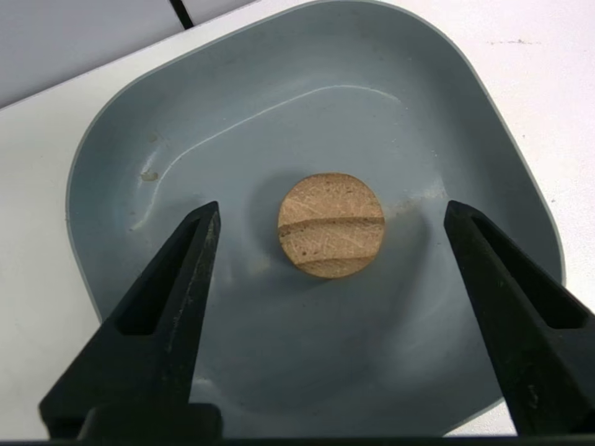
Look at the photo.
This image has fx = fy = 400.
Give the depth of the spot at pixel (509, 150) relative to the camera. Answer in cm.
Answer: About 12.9 centimeters
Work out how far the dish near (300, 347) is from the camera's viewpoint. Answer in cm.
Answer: About 14.0 centimeters
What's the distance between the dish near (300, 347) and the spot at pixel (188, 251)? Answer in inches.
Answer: About 2.4 inches
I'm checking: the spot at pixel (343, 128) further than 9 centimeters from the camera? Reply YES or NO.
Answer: YES
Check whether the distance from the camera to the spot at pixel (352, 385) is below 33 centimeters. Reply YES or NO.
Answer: YES
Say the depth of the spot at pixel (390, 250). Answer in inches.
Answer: About 5.6 inches
